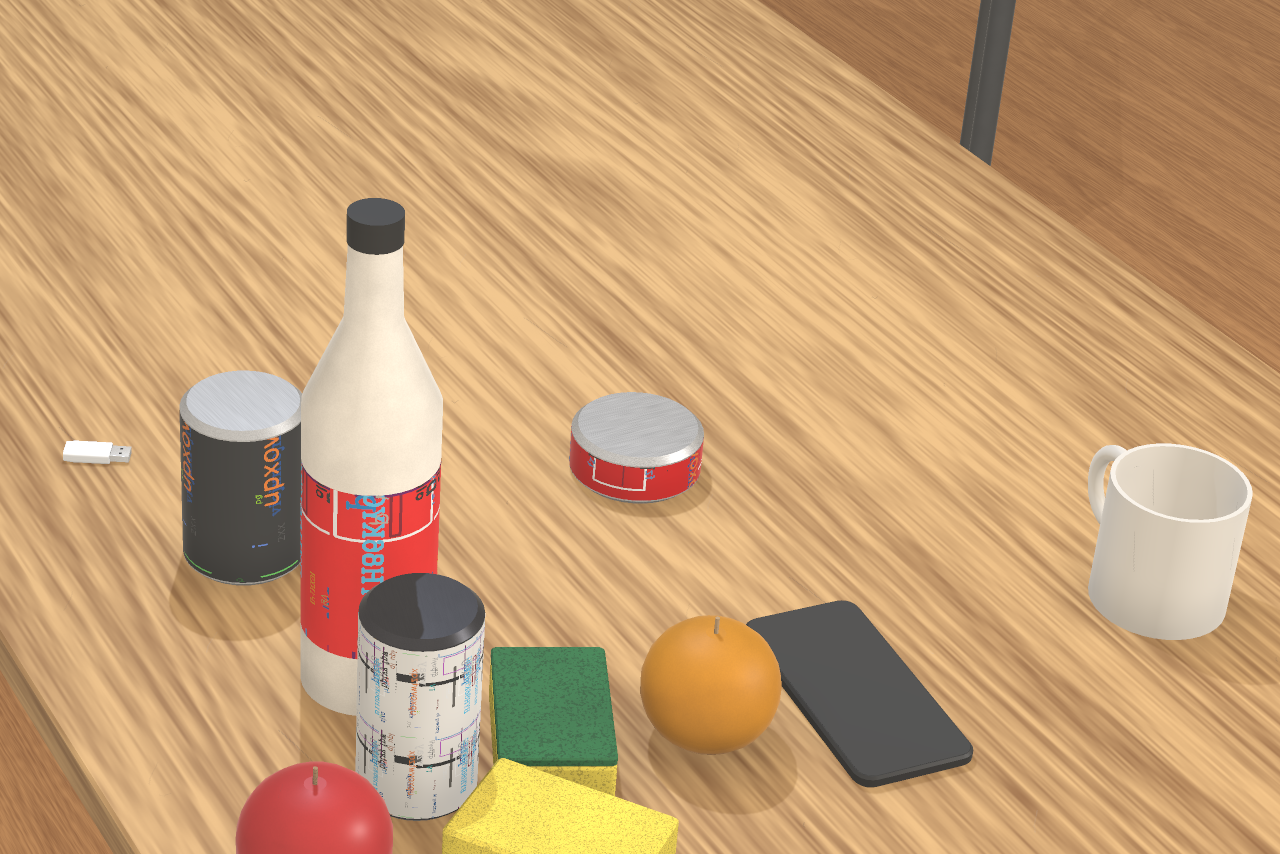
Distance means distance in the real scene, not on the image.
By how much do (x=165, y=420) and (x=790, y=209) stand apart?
0.545 m

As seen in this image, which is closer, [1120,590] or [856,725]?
[856,725]

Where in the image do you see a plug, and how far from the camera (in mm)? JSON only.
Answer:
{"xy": [95, 452], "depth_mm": 1739}

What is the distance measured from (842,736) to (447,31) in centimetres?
96.1

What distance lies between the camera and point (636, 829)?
4.669 feet

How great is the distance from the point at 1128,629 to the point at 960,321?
1.202 feet

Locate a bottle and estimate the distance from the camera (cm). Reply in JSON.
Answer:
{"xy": [365, 457], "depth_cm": 145.5}

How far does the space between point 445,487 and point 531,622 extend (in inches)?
5.88

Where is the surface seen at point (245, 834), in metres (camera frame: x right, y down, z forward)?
(-0.198, 0.204, 1.382)

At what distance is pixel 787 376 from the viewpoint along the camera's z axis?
188.8 centimetres

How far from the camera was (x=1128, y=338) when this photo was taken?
196.4 centimetres

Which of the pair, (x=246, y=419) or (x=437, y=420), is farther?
(x=246, y=419)

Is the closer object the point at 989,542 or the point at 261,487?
the point at 261,487

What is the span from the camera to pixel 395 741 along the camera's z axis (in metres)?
1.445

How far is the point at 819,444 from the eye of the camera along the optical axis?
71.60 inches

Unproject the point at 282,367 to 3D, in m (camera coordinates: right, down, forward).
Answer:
(-0.240, -0.040, 1.853)

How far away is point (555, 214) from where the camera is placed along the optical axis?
206.1 cm

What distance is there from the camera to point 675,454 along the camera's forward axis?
1734 mm

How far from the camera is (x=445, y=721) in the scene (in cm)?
144.1
